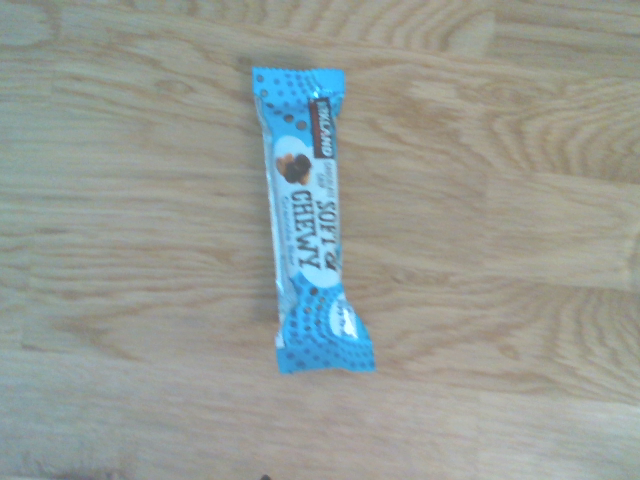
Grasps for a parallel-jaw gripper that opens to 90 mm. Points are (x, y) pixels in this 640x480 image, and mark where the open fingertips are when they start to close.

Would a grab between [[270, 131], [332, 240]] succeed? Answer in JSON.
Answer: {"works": false, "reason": "too_narrow"}

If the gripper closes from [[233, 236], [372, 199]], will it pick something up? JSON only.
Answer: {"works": true}

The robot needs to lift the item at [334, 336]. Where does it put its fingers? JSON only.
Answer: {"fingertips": [[244, 223], [360, 214]]}

